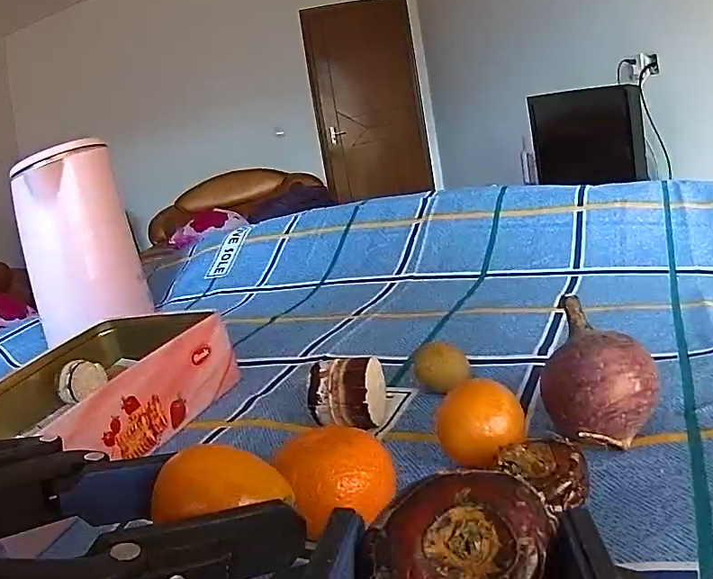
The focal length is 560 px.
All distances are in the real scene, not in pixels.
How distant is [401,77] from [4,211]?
339.2 cm

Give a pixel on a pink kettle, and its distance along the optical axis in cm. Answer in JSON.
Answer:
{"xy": [76, 236], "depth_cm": 52.9}

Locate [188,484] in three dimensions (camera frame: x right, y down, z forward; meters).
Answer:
(-0.046, 0.049, 0.135)

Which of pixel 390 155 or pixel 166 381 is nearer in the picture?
pixel 166 381

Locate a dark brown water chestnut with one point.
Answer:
[464,553]

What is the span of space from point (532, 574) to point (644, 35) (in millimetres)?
1904

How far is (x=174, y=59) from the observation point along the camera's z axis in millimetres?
4097

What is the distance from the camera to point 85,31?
12.851ft

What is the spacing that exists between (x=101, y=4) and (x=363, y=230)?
4671mm

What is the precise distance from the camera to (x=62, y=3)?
3.757m

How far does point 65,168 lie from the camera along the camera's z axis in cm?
51.0

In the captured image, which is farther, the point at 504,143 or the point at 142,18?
the point at 142,18

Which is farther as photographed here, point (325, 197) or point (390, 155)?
point (390, 155)

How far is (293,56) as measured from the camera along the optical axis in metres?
4.234

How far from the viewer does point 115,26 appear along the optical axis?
3953 mm

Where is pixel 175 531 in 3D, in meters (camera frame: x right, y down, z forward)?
(-0.042, 0.051, 0.111)

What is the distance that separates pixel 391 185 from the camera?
4619 millimetres

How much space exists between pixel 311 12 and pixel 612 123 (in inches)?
133.33

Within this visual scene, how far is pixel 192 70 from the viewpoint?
13.574 feet
